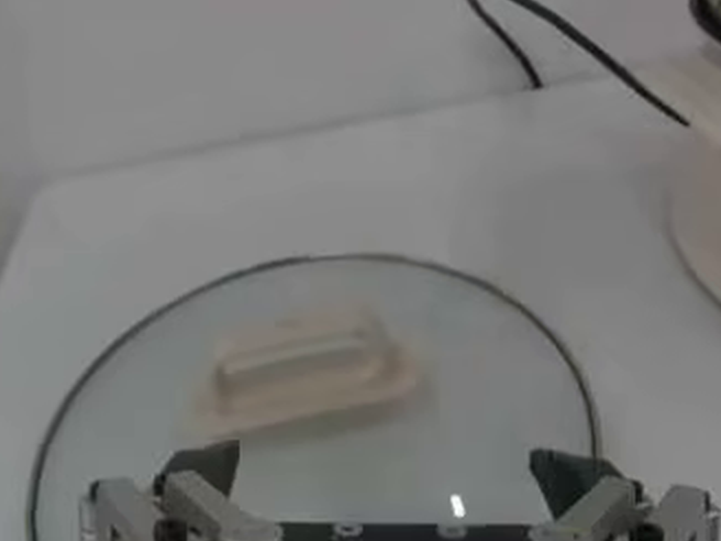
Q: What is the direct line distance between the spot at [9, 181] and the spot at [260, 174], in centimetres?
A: 22.4 centimetres
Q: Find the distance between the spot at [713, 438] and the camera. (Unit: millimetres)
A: 337 millimetres
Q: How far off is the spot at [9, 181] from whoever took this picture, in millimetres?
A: 619 millimetres
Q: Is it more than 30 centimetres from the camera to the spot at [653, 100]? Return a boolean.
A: True
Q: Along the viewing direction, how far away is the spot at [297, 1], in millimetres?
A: 581 millimetres
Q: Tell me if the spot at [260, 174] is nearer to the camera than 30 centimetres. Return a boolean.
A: False
